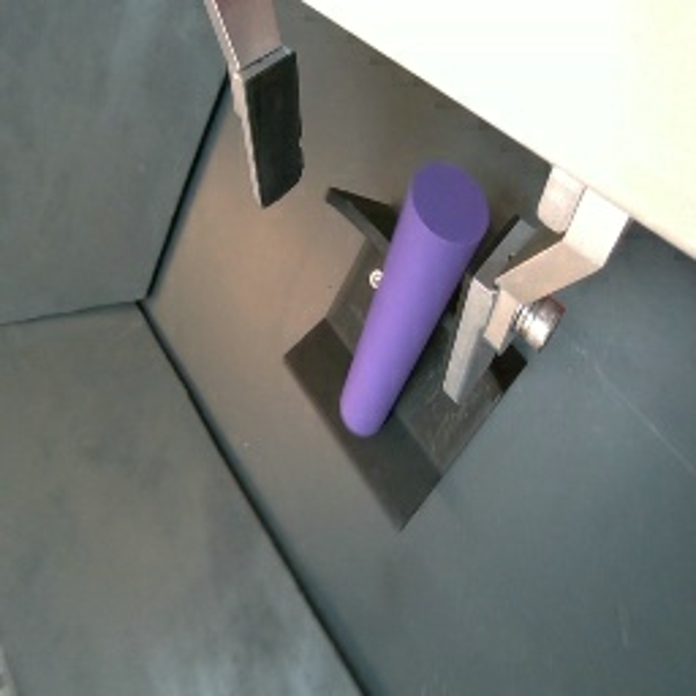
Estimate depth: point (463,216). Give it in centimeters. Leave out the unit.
16.3
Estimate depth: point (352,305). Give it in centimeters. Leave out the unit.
30.5
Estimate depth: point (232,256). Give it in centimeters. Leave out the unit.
37.1
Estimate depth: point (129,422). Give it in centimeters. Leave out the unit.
39.7
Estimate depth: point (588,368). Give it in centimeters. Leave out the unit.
23.8
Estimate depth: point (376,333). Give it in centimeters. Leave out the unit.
21.3
